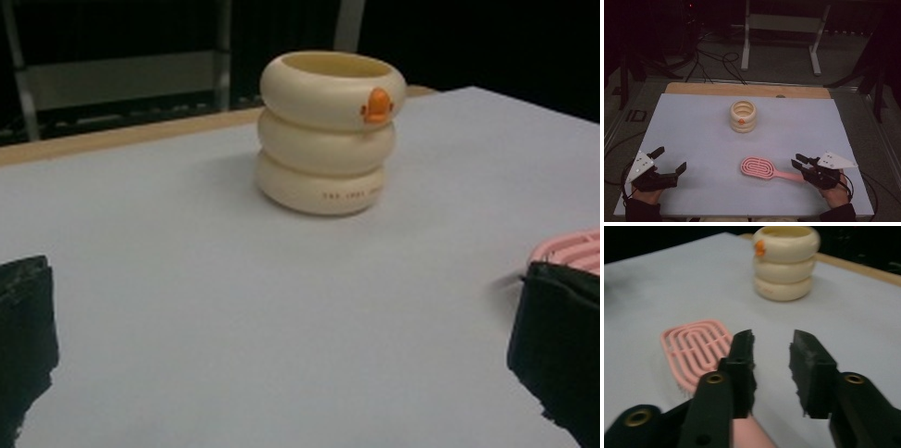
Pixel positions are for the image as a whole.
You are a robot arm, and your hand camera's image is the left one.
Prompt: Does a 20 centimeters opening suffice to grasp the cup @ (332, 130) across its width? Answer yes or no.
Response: yes

